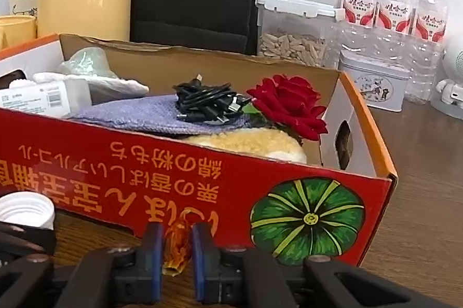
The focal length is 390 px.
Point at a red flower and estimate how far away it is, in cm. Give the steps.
Location: (286, 101)
Endpoints: (265, 78), (321, 134)
Size in pixels = sqrt((321 - 265)^2 + (134 - 78)^2) = 79 px
Real size ≈ 5.2 cm
Distance from the camera = focal length * real size / size in pixels = 390 * 5.2 / 79 = 25.7 cm
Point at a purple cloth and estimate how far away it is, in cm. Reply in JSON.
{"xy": [154, 113], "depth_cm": 26.1}
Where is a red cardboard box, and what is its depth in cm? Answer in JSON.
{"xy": [131, 181], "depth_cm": 20.8}
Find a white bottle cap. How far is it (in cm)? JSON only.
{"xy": [27, 209], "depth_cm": 21.7}
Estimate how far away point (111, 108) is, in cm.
27.0
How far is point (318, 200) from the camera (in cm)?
18.1
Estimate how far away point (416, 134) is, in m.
0.430
